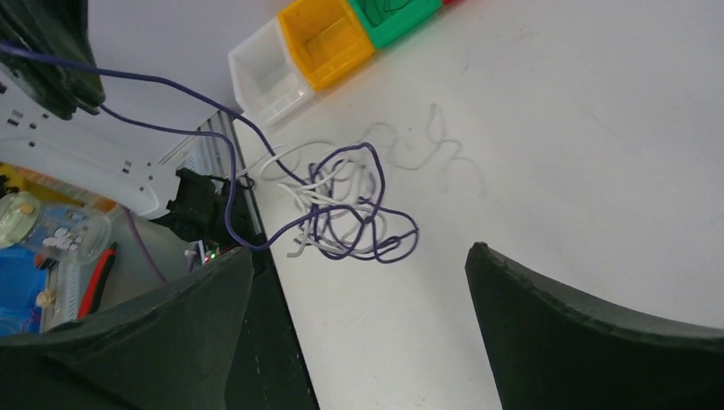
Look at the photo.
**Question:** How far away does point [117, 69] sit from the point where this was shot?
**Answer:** Around 65.2 centimeters

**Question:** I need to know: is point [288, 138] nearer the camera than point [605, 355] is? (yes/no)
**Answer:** No

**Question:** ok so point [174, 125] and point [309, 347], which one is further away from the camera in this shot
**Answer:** Point [174, 125]

